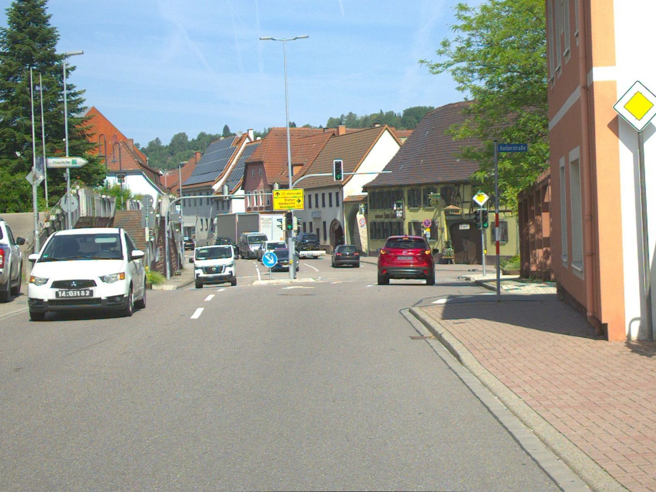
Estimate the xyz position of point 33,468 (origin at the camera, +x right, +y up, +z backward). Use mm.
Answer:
(-1826, -1373, -8736)

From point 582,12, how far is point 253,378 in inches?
322

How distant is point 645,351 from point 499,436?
5.93 m

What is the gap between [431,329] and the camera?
68.5 ft

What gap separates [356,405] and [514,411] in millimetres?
1359

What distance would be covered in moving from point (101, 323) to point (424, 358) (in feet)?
26.5

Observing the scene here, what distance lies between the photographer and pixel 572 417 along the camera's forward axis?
35.8 ft

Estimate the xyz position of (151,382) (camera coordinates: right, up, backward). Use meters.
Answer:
(-1.71, -1.31, -13.58)

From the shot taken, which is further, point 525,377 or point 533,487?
point 525,377

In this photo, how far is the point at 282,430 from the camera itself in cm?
1058

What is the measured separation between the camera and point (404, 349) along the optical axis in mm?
17718

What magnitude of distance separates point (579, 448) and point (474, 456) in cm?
72

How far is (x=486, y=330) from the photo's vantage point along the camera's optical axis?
19207mm

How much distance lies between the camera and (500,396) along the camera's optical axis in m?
12.7

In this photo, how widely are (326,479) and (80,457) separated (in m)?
1.75

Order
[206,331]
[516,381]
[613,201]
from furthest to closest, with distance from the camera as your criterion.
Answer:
1. [206,331]
2. [613,201]
3. [516,381]

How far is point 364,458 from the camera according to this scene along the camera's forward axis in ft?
30.5

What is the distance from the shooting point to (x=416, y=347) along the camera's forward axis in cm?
1779

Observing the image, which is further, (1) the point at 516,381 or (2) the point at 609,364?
(2) the point at 609,364

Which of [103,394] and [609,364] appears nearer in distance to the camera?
[103,394]

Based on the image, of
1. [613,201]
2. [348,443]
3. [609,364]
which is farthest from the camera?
[613,201]

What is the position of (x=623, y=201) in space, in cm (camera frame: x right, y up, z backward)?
(333, 49, -1577)

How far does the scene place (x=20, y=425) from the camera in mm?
10861
